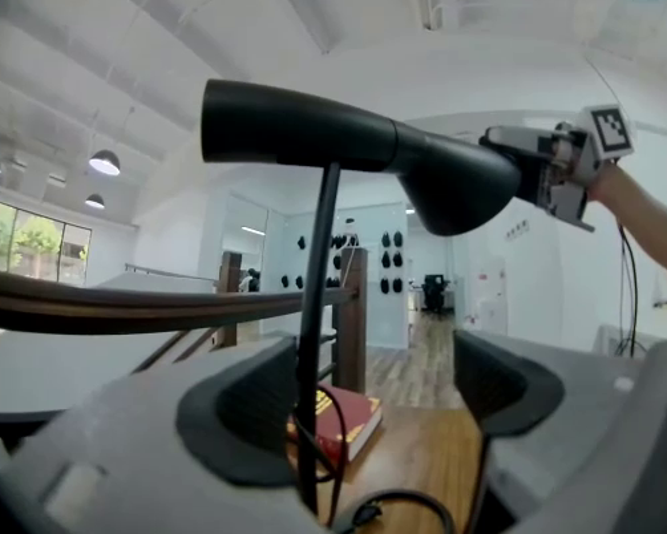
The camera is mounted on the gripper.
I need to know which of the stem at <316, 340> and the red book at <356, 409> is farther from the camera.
red book

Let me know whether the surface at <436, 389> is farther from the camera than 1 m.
Yes.

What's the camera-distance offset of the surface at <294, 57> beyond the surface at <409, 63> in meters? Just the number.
0.65

